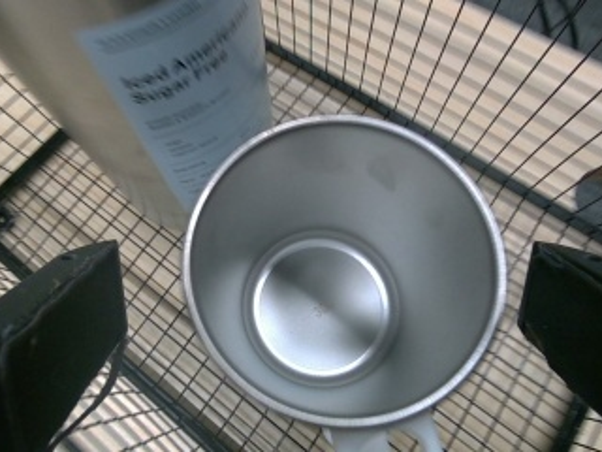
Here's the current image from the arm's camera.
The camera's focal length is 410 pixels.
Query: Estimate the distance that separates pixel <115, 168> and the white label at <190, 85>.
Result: 6.0cm
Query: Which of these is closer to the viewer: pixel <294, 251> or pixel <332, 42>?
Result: pixel <294, 251>
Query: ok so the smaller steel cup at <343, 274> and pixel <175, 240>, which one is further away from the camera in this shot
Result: pixel <175, 240>
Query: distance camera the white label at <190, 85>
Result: 12.2cm
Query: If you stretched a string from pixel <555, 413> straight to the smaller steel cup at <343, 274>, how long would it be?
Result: 14.6cm
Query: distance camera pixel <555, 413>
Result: 19.8cm
